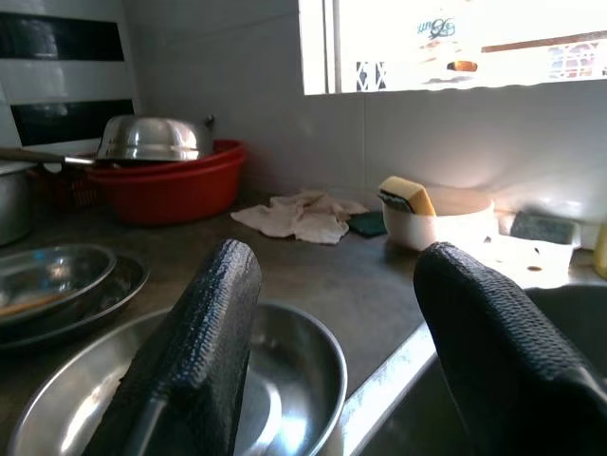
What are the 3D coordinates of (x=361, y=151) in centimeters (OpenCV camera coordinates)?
(9.1, -11.4, 63.1)

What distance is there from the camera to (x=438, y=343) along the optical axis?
0.294 ft

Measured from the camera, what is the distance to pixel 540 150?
453 millimetres

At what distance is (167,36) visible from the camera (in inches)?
34.85

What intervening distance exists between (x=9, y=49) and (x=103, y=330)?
2.706ft

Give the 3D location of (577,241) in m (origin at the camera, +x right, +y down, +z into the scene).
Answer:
(0.293, 0.022, 0.418)

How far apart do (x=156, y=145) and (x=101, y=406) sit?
0.473 m

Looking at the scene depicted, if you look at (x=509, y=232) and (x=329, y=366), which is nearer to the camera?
(x=329, y=366)

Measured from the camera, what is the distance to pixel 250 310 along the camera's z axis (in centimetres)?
8.8

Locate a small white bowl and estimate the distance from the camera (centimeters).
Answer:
[438, 219], 43.2 centimeters

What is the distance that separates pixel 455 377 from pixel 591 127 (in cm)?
45.3

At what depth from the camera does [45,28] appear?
2.864 ft

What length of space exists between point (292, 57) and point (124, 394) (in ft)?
2.351

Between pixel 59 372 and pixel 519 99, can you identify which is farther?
pixel 519 99

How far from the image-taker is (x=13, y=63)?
0.847 meters

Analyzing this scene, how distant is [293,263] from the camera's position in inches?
18.52

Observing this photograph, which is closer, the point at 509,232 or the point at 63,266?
the point at 63,266

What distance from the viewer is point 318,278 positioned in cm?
42.8
